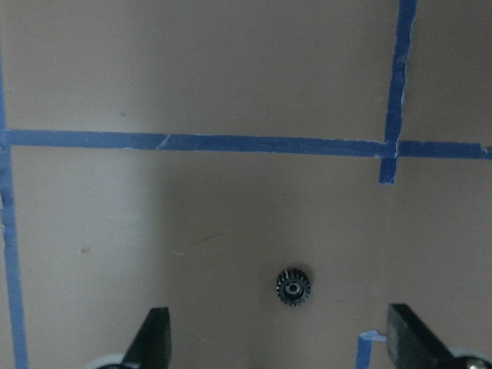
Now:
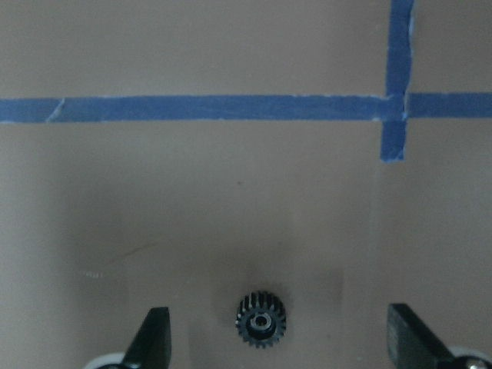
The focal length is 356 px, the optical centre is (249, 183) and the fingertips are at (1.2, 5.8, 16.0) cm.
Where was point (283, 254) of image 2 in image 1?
[310, 243]
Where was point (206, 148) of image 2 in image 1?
[263, 171]
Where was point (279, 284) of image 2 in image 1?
[306, 263]
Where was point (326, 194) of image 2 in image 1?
[341, 204]
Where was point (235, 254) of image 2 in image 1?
[277, 242]
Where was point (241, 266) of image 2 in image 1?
[280, 250]
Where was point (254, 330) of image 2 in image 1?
[288, 293]
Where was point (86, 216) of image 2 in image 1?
[177, 213]
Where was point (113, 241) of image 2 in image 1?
[194, 231]
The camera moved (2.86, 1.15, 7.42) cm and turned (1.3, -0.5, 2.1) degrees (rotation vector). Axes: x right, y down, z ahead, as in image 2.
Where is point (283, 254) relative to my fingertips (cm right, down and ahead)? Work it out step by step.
Same point in image 1: (310, 243)
Lens distortion: small
Without the rotation = (310, 243) rotated by (-1.3, 0.5, -2.1) degrees = (316, 249)
Disparity in x = 316 − 283 = 33 px
Pixels from centre = 316 − 249 = 67 px
Depth = (focal length × move right − pixels from centre × move ahead) ÷ disparity = (356 × 2.86 − 67 × 7.42) ÷ 33 = (1018.16 − 497.14) ÷ 33 = 521.02 ÷ 33 = 15.8 cm
Right of the camera = (x − centre x) × depth ÷ focal length = (283 − 249) × 15.8 ÷ 356 = 1.5 cm
Down from the camera = (y − centre y) × depth ÷ focal length = (254 − 183) × 15.8 ÷ 356 = 3.2 cm
From the fingertips = (right, down, depth) − fingertips = (1.5, 3.2, 15.8) − (1.2, 5.8, 16.0) = (0.3, -2.6, -0.2) cm
Between the fingers? no
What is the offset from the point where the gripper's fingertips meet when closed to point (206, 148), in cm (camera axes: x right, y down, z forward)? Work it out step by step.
Same point in image 1: (263, 171)
Lens distortion: small
Without the rotation = (263, 171) rotated by (-1.3, 0.5, -2.1) degrees = (266, 179)
Disparity in x = 266 − 206 = 60 px
Pixels from centre = 266 − 249 = 17 px
Depth = (focal length × move right − pixels from centre × move ahead) ÷ disparity = (356 × 2.86 − 17 × 7.42) ÷ 60 = (1018.16 − 126.14) ÷ 60 = 892.02 ÷ 60 = 14.9 cm
Right of the camera = (x − centre x) × depth ÷ focal length = (206 − 249) × 14.9 ÷ 356 = -1.8 cm
Down from the camera = (y − centre y) × depth ÷ focal length = (148 − 183) × 14.9 ÷ 356 = -1.5 cm
From the fingertips = (right, down, depth) − fingertips = (-1.8, -1.5, 14.9) − (1.2, 5.8, 16.0) = (-3.0, -7.3, -1.1) cm
Between the fingers? no
